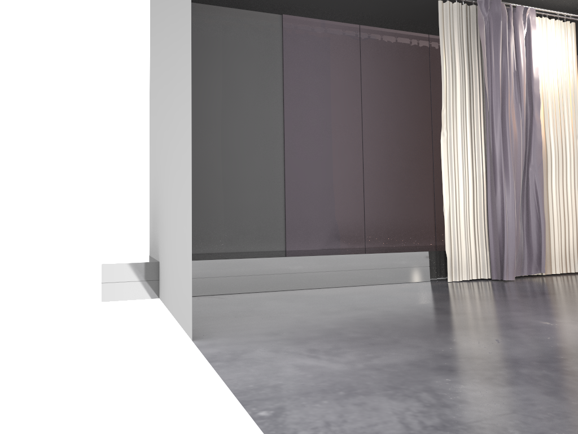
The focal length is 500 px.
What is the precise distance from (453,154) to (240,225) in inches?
91.9

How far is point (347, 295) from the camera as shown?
4.13 meters

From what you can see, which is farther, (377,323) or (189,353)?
(377,323)

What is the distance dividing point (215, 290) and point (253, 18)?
10.2 feet

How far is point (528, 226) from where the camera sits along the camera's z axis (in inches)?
206

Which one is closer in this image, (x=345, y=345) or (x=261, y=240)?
(x=345, y=345)

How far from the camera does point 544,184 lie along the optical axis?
5413mm

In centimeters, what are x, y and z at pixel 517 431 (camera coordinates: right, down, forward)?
(64, 67, 140)

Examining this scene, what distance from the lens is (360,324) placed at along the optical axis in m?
2.93

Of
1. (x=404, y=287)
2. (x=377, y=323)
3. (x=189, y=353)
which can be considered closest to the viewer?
(x=189, y=353)

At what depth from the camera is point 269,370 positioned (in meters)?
2.02

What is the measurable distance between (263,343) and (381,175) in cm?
390

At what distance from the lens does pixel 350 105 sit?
597cm

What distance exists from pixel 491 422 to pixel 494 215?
3807mm

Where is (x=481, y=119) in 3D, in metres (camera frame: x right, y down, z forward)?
(2.00, -0.75, 5.18)

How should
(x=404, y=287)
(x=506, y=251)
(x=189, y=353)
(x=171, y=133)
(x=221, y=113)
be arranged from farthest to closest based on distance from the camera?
(x=221, y=113) → (x=506, y=251) → (x=404, y=287) → (x=171, y=133) → (x=189, y=353)

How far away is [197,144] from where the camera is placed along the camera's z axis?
17.5 ft

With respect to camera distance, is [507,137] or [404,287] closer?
[404,287]

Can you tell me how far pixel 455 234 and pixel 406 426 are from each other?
148 inches

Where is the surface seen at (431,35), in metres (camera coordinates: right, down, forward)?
(1.84, -2.02, 6.45)

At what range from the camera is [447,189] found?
4981 millimetres

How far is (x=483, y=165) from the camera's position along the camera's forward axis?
5.15m

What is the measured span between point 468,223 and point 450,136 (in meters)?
0.89
